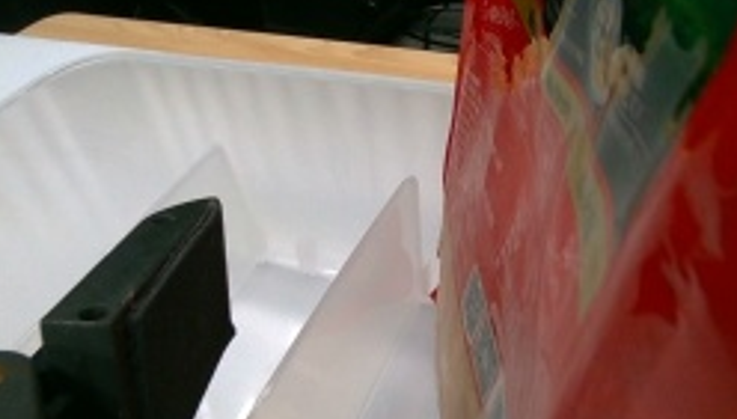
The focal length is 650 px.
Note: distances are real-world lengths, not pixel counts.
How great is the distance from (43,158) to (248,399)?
0.118 m

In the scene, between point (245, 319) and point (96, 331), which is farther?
point (245, 319)

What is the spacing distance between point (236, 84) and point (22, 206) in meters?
0.091

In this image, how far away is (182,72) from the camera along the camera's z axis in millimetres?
242

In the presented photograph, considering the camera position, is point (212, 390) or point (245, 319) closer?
point (212, 390)

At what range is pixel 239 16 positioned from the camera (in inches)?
57.17

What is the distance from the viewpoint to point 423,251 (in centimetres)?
23.6

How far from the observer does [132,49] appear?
49.3 centimetres

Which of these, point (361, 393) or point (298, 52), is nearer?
point (361, 393)

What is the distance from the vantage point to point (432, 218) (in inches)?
9.07

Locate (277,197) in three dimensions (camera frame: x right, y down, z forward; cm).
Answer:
(-3.6, -0.5, 25.7)

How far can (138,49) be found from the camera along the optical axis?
1.613 feet

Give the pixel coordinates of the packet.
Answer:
[646,230]

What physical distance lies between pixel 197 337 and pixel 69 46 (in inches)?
18.34

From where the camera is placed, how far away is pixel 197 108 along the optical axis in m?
0.249

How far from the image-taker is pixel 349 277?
183 millimetres

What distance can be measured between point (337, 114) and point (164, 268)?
0.148 meters

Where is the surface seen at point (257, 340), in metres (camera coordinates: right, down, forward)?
(-0.043, 0.050, 0.248)
